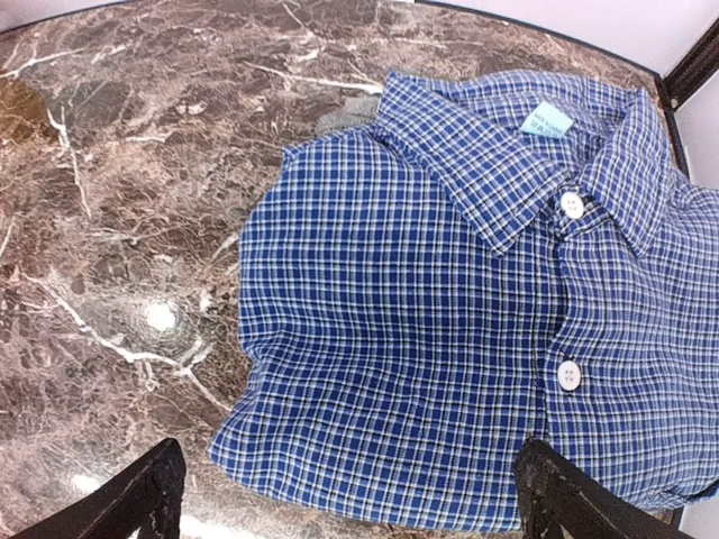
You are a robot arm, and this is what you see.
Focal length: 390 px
direction to move the cloth at [425, 286] to reach the white button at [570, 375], left or right: right
Direction to move the gripper sideways, away from the collar: left.
The vertical direction in the picture that takes the collar to the cloth at [425, 286] is down.
